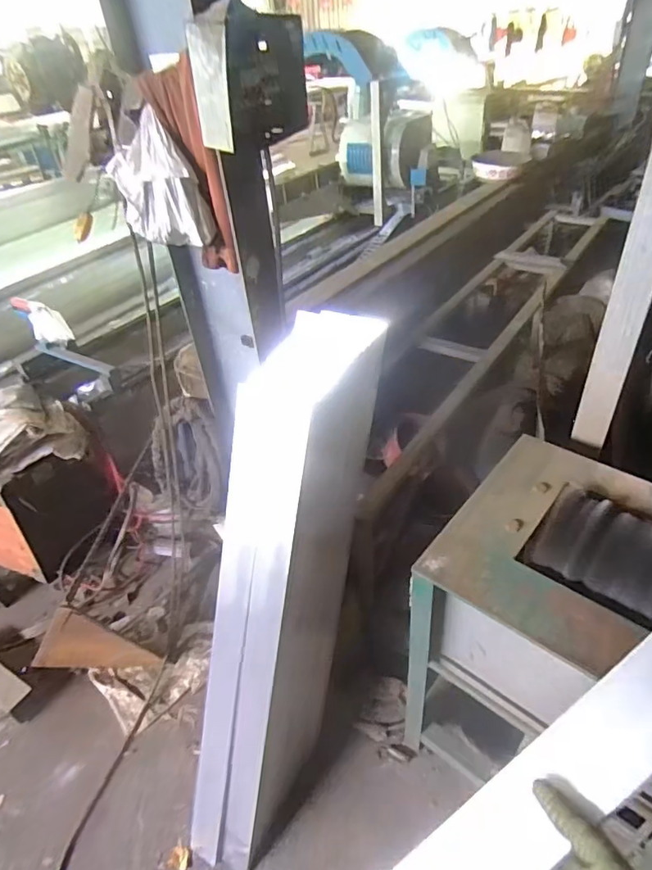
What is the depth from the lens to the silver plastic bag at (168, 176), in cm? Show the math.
Opposite edges: (143, 105), (202, 248)
True span parallel to the image plane ≈ 33.0 cm
Apparent span = √((202 - 143)² + (248 - 105)²) = 155 px
Focal length ≈ 510 px
Depth = focal length · true span / apparent span = 510 · 33.0 / 155 = 108.6 cm
